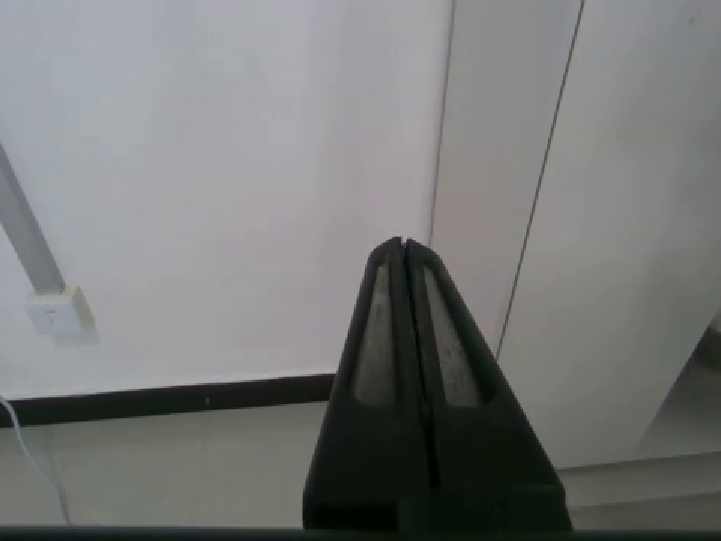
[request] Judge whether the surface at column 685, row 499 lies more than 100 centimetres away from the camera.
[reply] No.
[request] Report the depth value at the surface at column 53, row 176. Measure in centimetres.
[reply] 49.9
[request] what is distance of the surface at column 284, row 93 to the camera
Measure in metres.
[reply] 0.483
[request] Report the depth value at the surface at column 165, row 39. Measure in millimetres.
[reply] 446
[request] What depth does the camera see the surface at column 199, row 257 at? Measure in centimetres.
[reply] 56.7
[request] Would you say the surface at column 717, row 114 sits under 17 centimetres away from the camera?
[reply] No.
